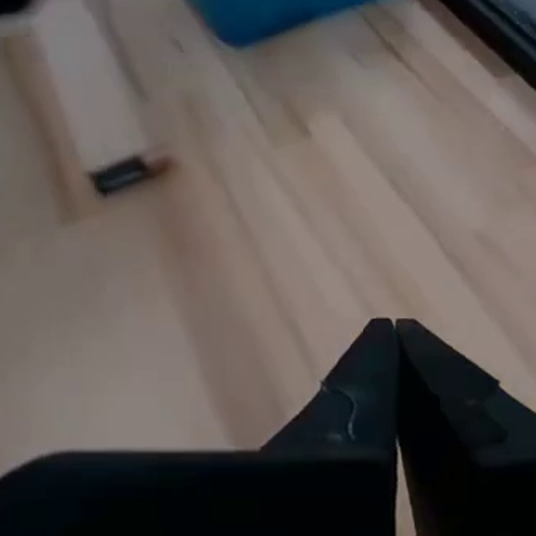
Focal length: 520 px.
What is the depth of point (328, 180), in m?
0.319
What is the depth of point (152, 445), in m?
0.238
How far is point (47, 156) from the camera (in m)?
0.330
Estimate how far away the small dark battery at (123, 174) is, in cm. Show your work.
Actual size ~ 4.6 cm
Edges: (93, 187), (167, 156)
Size in pixels = sqrt((167 - 93)**2 + (187 - 156)**2) = 80 px
Distance = focal length * actual size / size in pixels = 520 * 4.6 / 80 = 29.9 cm
